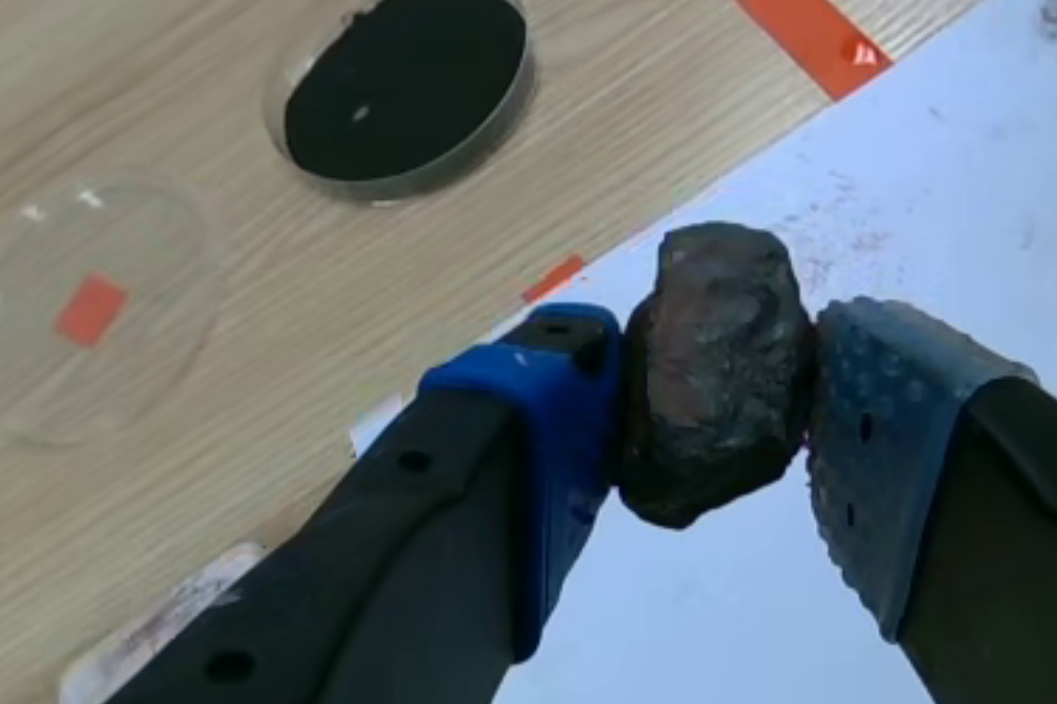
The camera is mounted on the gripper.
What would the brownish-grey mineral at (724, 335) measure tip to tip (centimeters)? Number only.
3.3
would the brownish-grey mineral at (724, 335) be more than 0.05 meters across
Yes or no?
No
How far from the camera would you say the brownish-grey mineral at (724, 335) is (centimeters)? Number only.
12.3
